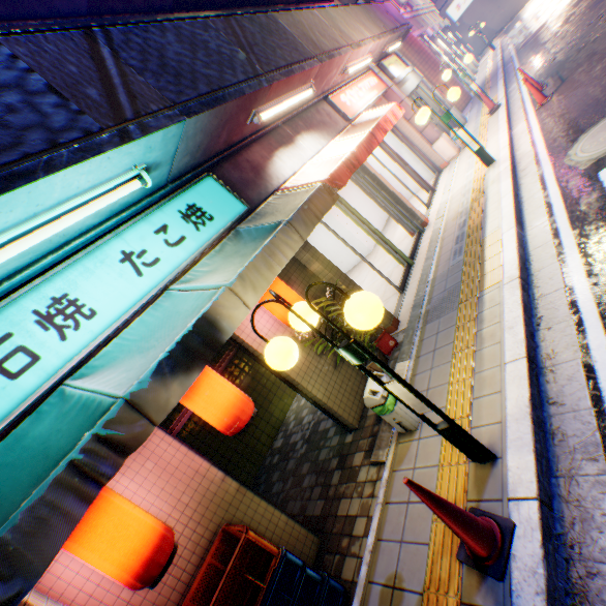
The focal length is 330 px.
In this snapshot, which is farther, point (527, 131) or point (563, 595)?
point (527, 131)

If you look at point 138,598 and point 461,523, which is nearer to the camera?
point 461,523

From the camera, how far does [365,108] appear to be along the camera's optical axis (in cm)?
904

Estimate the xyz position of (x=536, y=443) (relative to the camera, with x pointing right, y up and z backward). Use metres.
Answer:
(1.92, -1.15, -2.70)

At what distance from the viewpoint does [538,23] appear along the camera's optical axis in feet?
56.3

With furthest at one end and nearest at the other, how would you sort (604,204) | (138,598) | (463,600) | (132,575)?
(604,204)
(138,598)
(132,575)
(463,600)

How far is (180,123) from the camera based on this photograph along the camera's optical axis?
3447mm

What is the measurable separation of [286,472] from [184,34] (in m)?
6.78

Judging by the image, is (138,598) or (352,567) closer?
(138,598)

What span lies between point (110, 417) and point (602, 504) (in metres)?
3.36

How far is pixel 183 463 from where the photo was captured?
364 centimetres

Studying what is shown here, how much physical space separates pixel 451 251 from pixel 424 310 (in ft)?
5.12

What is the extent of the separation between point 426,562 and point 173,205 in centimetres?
450

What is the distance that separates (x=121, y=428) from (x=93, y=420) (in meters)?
0.31

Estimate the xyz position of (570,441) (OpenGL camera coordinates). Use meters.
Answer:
(2.16, -1.11, -2.64)

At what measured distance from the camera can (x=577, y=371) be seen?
297 cm

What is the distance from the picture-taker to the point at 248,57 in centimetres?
476

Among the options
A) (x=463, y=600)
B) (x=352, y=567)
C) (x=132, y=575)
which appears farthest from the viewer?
(x=352, y=567)

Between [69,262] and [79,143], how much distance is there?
111 centimetres

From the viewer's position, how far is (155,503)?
3.37 metres

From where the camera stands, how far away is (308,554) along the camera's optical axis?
152 inches

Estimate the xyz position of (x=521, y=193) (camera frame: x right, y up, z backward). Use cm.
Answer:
(410, 205, -604)

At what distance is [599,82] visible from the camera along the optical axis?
257 inches
